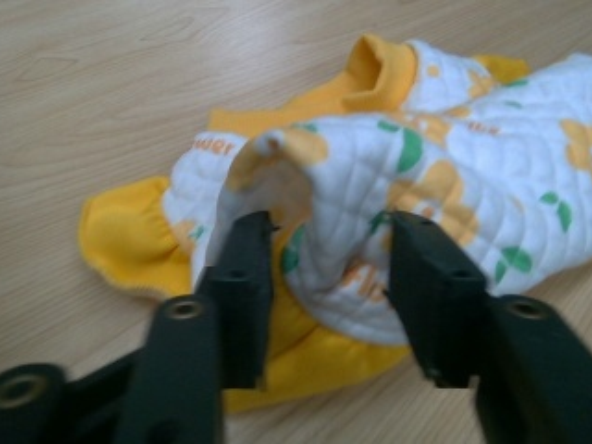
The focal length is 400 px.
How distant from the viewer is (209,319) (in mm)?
67

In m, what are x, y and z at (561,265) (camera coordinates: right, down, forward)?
(0.097, 0.016, 0.146)

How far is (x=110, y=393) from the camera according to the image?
6.4 centimetres

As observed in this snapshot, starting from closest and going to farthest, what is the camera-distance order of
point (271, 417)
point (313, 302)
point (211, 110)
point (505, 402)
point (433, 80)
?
point (505, 402) → point (313, 302) → point (271, 417) → point (433, 80) → point (211, 110)

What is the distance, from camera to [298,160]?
0.297 ft

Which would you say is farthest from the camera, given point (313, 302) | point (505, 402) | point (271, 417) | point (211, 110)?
point (211, 110)

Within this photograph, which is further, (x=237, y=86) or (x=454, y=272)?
(x=237, y=86)

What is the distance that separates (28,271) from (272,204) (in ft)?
0.387

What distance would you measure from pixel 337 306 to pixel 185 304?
0.045m

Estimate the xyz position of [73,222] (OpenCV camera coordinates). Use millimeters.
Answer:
(-97, 0, 172)

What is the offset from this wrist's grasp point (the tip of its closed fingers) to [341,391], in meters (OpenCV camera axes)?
(0.009, 0.056, 0.036)

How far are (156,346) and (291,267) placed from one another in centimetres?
4.8

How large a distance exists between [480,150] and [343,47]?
0.499 feet

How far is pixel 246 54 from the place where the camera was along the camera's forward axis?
0.239 meters

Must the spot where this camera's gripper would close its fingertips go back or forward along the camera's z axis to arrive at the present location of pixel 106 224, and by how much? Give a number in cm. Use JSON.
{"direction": "forward", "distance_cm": 3.2}

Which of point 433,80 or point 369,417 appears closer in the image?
point 369,417

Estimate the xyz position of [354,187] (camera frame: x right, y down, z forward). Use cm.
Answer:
(1.4, -0.8, 9.4)

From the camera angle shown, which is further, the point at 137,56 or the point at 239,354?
the point at 137,56

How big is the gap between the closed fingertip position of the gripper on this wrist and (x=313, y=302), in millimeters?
16

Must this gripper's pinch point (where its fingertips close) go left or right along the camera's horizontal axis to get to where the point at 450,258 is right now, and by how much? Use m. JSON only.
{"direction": "right", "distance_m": 0.022}

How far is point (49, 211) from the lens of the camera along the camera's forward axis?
0.568 feet

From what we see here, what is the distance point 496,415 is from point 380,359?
0.054 m

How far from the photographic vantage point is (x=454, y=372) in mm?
77

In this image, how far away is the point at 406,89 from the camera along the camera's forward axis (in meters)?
0.189

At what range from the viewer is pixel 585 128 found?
162mm

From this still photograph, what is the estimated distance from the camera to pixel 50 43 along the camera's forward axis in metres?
0.226

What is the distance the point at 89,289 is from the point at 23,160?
3.02 inches
